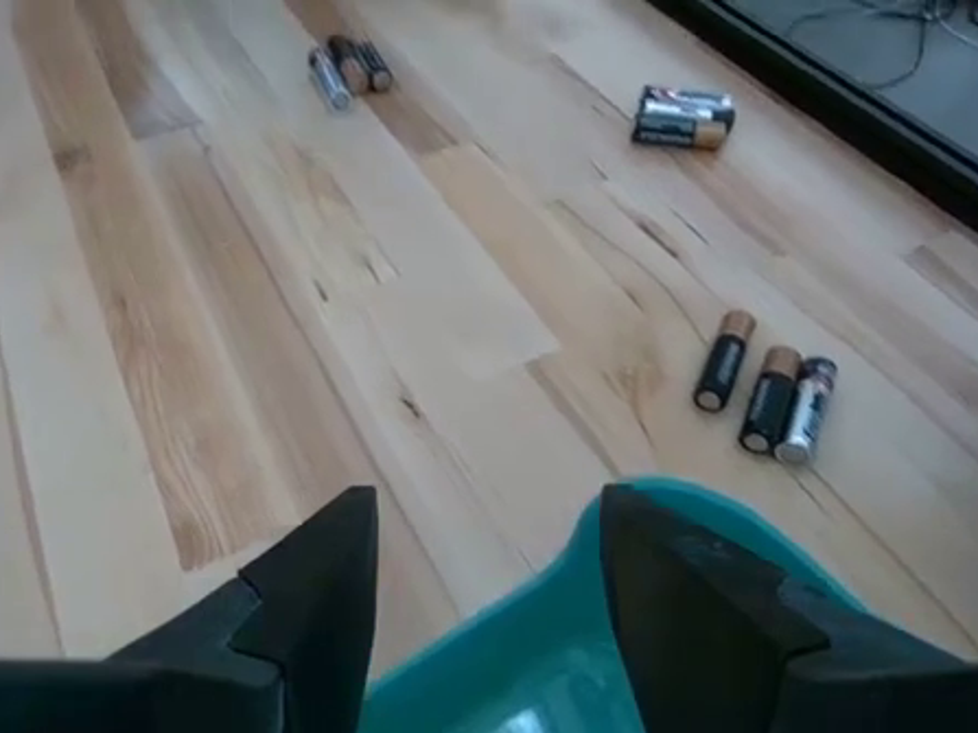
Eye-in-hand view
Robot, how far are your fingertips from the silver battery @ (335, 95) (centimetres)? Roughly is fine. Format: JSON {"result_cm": 36}
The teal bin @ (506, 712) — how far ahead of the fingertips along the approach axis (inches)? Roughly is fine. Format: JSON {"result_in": 3}
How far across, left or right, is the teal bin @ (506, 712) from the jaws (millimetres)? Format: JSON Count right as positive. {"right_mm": 16}
